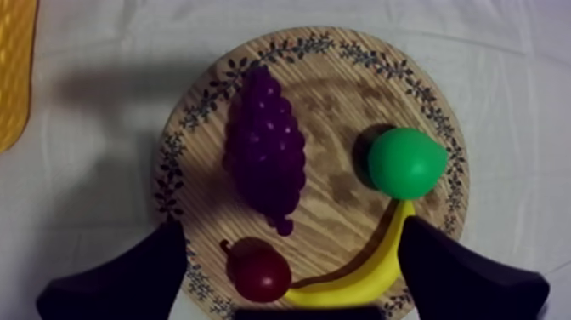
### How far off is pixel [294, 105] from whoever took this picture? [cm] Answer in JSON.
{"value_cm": 29.7}

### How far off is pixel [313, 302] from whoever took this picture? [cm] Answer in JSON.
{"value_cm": 28.6}

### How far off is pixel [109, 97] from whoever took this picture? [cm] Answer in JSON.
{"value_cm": 26.8}

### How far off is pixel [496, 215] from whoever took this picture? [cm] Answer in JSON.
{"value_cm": 35.8}

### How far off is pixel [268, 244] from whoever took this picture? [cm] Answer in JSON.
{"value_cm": 29.7}

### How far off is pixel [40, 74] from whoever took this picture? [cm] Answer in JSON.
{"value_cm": 25.0}

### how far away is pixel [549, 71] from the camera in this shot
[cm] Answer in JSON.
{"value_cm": 37.5}

